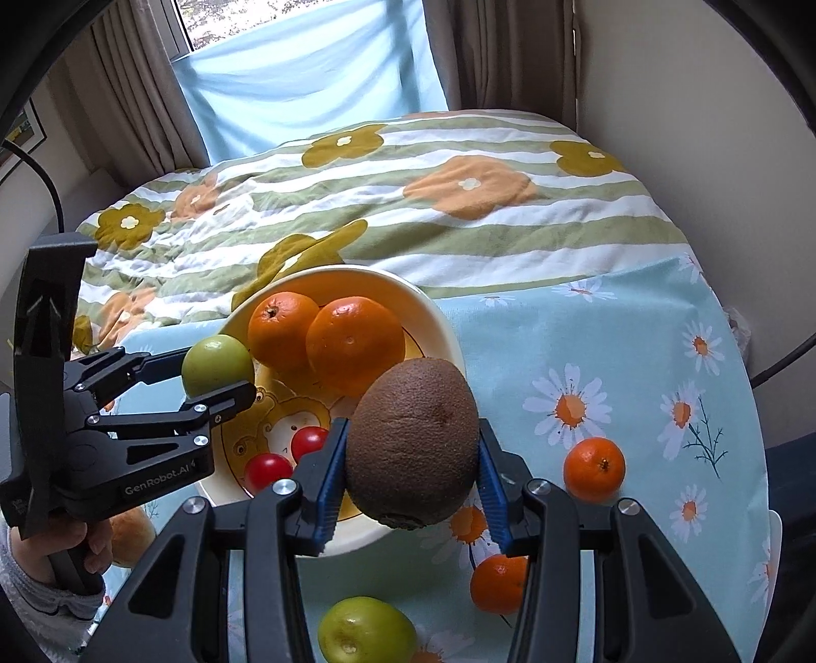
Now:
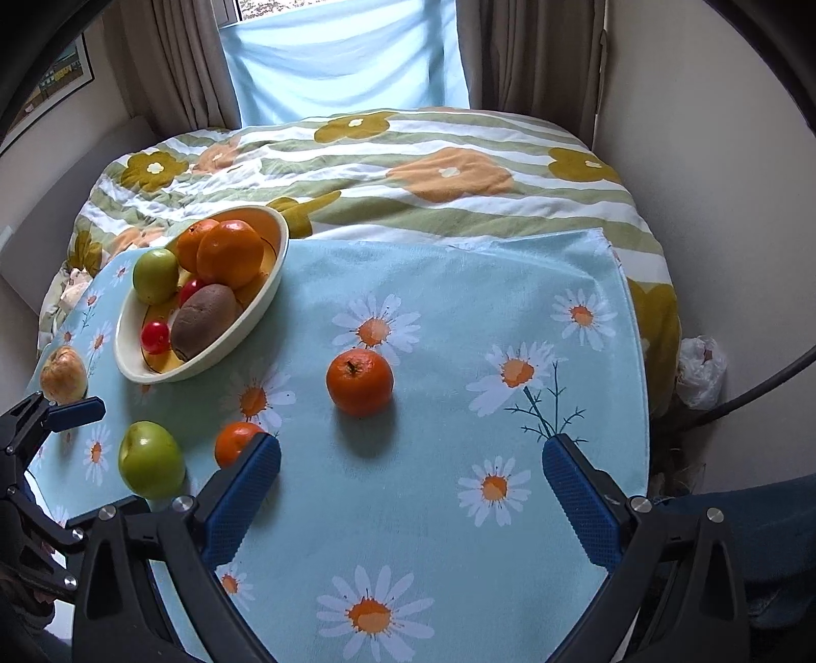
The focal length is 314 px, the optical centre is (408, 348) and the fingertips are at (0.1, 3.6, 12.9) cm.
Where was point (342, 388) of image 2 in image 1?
[595, 484]
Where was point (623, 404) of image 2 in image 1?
[743, 415]
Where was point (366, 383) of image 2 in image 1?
[615, 474]
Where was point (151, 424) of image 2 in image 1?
[361, 600]
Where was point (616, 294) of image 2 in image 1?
[716, 320]
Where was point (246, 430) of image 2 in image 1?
[504, 565]
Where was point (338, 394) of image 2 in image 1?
[586, 490]
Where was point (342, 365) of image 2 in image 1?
[592, 465]
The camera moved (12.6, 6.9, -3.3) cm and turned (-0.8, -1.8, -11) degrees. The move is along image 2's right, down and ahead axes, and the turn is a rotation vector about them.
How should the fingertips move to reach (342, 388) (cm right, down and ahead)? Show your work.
Same point in image 1: (595, 484)
Lens distortion: too large to triangulate
Estimated depth ≈ 16.7 cm
Right of the camera = (x - centre x) × depth / focal length = (342 - 408) × 16.7 / 314 = -3.5 cm
Down from the camera = (y - centre y) × depth / focal length = (388 - 348) × 16.7 / 314 = 2.1 cm
Offset = (right, down, depth) - fingertips = (-3.5, 2.1, 16.7) - (0.1, 3.6, 12.9) = (-3.6, -1.5, 3.8) cm
Between the fingers? no
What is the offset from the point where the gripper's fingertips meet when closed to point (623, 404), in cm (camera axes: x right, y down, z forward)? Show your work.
Same point in image 1: (743, 415)
Lens distortion: too large to triangulate
Estimated depth ≈ 16.2 cm
Right of the camera ≈ 13.6 cm
Down from the camera ≈ 3.5 cm
Offset = (right, down, depth) - fingertips = (13.6, 3.5, 16.2) - (0.1, 3.6, 12.9) = (13.5, -0.1, 3.3) cm
Between the fingers? no
